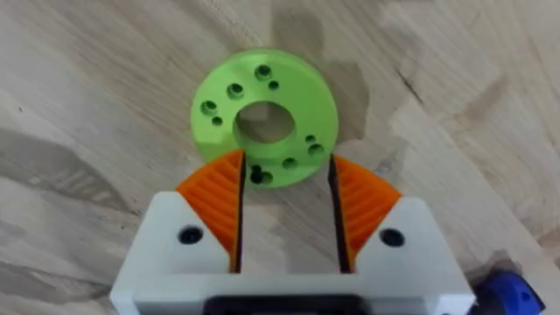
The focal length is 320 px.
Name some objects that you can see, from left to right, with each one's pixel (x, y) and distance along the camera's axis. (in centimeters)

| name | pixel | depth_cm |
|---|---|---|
| green round plastic disc | [248, 77] | 17.4 |
| blue plastic object | [504, 292] | 25.7 |

